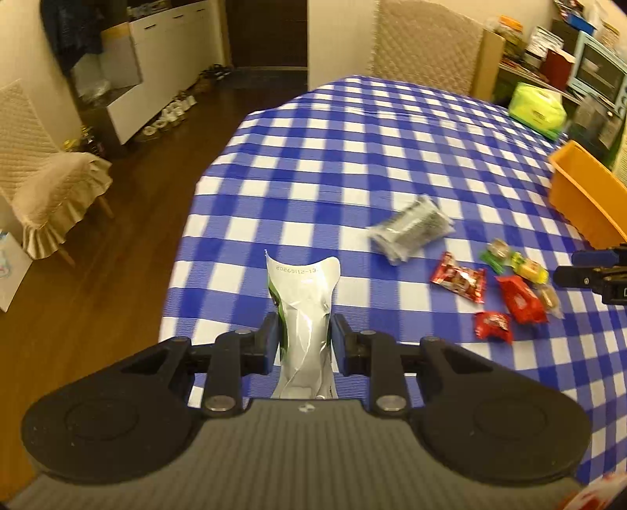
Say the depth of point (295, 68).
Point (295, 68) sits about 263.1cm away.
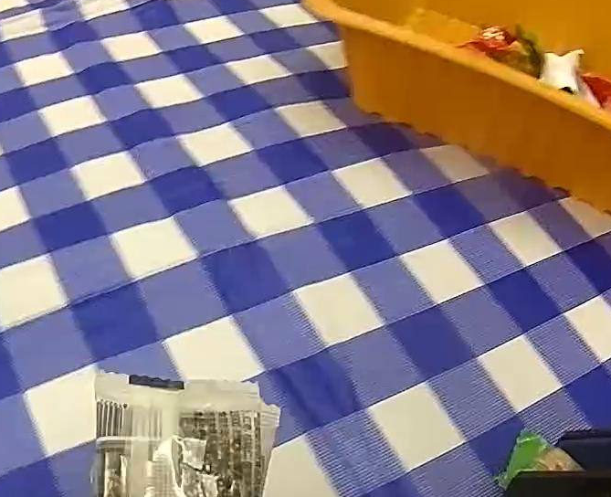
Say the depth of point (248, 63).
Point (248, 63) sits about 38.8cm away.
